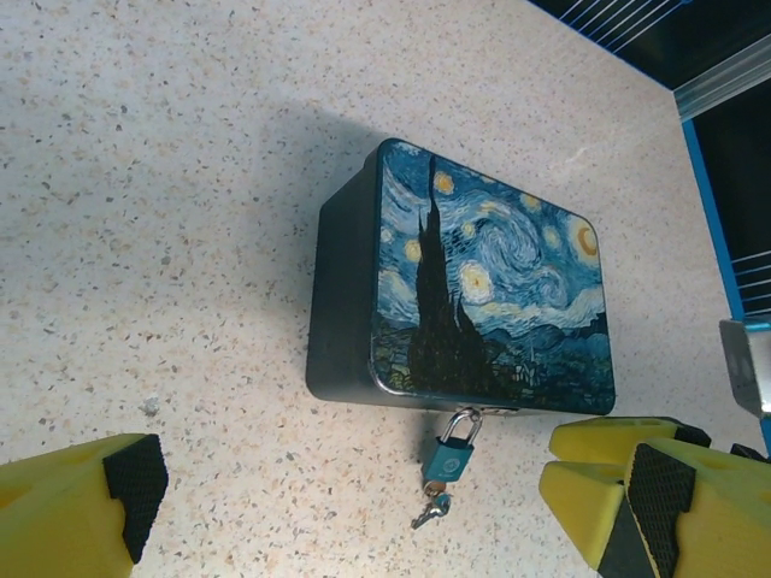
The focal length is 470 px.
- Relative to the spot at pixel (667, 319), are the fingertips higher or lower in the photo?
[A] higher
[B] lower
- B
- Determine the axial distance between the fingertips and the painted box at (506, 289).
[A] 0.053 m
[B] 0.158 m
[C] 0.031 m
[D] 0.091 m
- B
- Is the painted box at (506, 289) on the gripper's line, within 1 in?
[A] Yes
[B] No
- B
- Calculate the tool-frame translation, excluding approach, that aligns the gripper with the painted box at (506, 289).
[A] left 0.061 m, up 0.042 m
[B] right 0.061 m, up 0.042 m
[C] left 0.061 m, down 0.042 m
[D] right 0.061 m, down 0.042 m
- D
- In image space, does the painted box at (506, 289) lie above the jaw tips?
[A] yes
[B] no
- A
